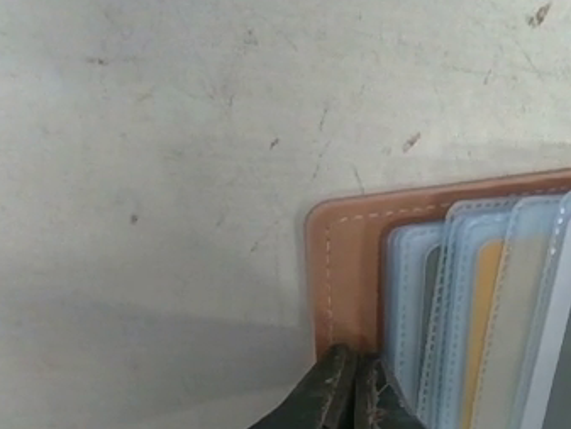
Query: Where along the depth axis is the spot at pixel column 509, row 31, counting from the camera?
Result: ~137 millimeters
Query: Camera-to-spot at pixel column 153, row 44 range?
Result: ~123 millimeters
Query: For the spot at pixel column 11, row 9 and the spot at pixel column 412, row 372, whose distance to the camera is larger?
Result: the spot at pixel column 412, row 372
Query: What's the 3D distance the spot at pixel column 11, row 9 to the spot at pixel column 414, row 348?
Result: ~95 millimeters
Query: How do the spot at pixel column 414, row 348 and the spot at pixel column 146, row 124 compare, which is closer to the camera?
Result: the spot at pixel column 146, row 124
